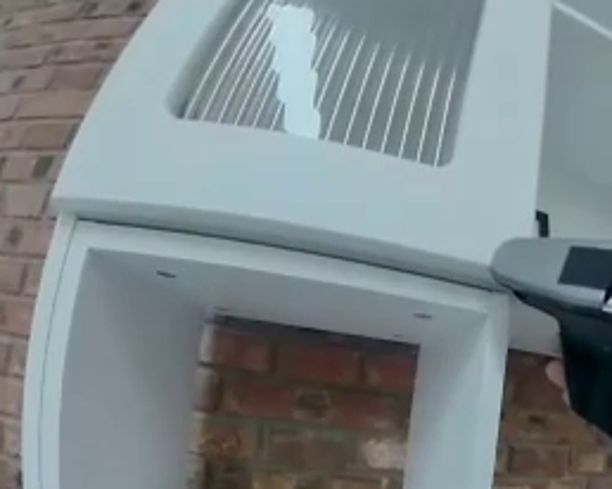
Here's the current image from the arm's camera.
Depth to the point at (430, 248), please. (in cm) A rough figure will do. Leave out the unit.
19
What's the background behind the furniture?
A brick wall
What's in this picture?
A white cabinet with a ribbed, see-through panel above an open compartment, in front of a brick wall, with part of a grey and black gripper at the right.
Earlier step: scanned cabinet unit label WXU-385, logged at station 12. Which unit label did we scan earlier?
The scanned label was WXU-385.
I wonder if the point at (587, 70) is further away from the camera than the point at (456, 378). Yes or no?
yes
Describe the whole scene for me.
A white cabinet unit stands against a brick wall, with a ribbed panel in its upper part and an open compartment below, through which the bricks show. A grey and black device, probably the gripper, comes in from the right edge, with a bit of a person's finger visible beside it.
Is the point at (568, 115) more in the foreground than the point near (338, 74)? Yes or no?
no
